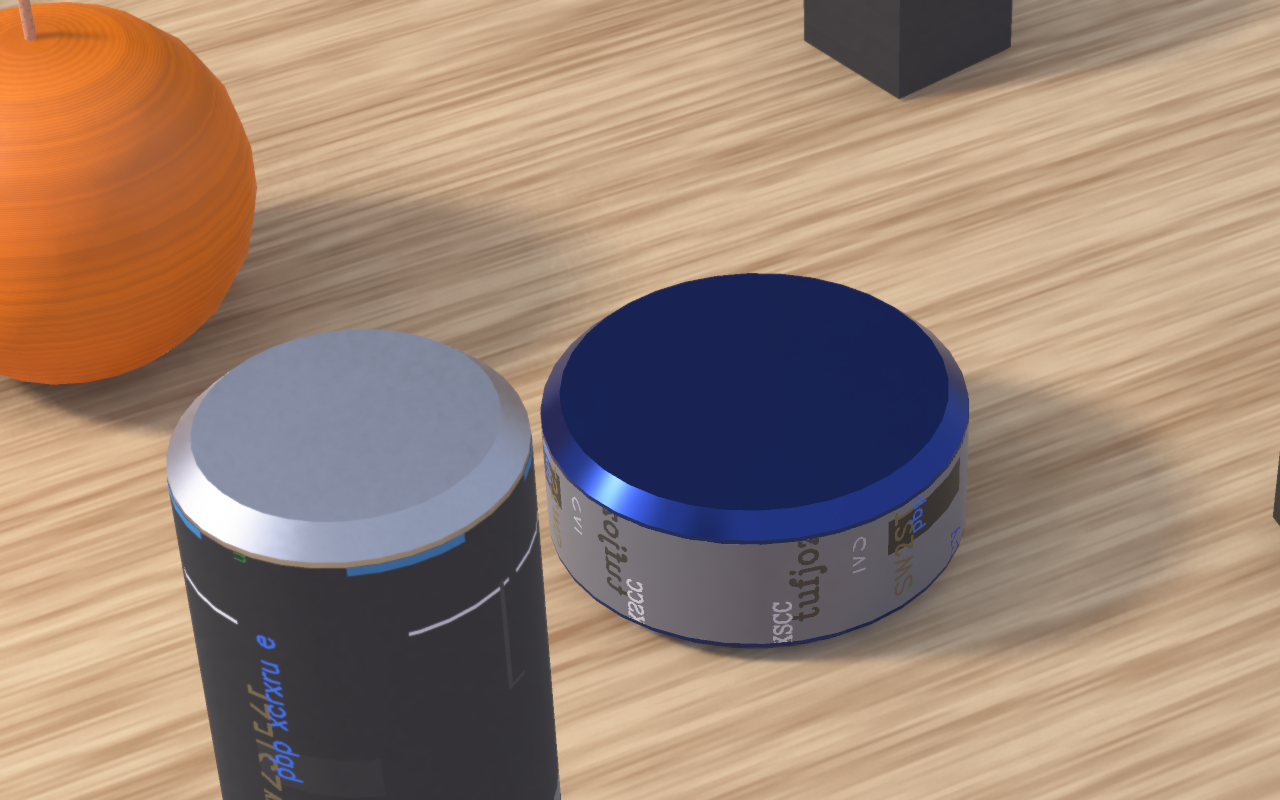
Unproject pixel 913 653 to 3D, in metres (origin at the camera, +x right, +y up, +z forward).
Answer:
(0.053, -0.049, 0.601)

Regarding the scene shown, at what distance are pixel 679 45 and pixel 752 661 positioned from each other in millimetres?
230

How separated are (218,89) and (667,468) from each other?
0.470 feet

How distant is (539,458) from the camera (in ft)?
2.144

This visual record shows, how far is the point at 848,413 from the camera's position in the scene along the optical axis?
0.605 meters

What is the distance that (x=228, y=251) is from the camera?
2.162 ft

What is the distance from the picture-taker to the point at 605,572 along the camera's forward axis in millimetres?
603

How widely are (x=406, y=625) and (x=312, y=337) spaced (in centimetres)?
5.1

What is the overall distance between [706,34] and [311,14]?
0.103 meters

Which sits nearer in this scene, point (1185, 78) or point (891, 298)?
point (891, 298)

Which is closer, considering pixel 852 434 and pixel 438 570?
pixel 438 570

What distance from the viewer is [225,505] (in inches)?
17.13

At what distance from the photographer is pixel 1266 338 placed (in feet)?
2.218

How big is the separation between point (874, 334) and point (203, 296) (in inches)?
5.68

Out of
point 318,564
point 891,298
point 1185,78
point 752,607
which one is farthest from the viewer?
point 1185,78

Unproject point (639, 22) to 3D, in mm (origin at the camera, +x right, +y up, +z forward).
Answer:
(0, 97, 793)

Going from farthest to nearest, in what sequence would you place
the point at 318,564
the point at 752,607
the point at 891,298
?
the point at 891,298
the point at 752,607
the point at 318,564

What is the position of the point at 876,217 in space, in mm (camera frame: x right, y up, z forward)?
(55, 42, 719)

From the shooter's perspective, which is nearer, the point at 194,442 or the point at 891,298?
the point at 194,442

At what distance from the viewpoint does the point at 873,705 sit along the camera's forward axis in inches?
23.23

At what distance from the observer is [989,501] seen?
63.6 centimetres

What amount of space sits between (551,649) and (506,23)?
239 millimetres

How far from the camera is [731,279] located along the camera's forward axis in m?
0.642
